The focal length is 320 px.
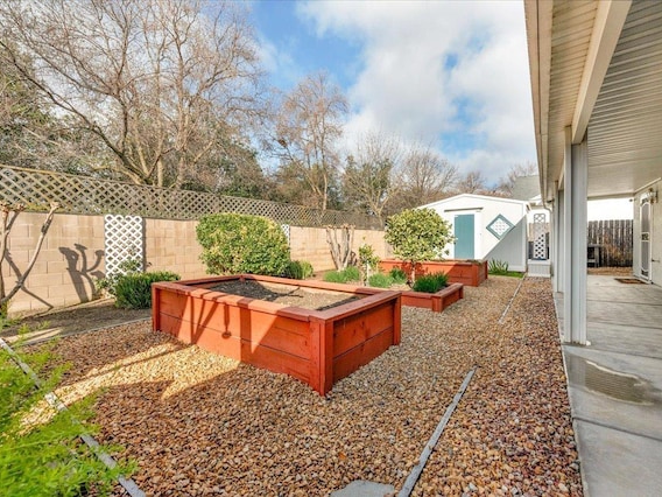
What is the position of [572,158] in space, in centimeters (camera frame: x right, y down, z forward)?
(309, -115, 400)

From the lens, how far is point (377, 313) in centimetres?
363

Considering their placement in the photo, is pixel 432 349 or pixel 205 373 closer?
pixel 205 373

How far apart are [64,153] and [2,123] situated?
1.26 metres

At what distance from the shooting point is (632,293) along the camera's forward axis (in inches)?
279

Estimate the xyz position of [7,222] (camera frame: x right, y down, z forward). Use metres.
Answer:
(-4.73, -0.39, 5.00)

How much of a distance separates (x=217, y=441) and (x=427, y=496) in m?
1.35

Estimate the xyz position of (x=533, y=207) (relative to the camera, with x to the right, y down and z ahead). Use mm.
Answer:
(7667, -1569, 11938)

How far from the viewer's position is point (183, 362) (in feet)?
11.5

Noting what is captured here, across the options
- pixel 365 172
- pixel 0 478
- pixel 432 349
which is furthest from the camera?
pixel 365 172

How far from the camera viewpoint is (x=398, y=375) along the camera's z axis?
3.17m

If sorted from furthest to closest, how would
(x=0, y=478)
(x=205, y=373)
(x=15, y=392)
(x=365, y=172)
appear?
(x=365, y=172) > (x=205, y=373) > (x=15, y=392) > (x=0, y=478)

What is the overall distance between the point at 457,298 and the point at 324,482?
554 centimetres

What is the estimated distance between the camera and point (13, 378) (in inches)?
57.1

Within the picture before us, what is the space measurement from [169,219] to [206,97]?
510 centimetres

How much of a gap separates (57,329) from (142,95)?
712 cm

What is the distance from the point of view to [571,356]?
139 inches

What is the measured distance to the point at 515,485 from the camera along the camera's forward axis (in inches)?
68.4

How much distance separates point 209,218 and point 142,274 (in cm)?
166

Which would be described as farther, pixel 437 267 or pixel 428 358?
pixel 437 267

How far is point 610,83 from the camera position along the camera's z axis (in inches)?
115

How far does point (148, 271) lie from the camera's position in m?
6.94

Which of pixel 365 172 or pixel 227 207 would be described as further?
pixel 365 172
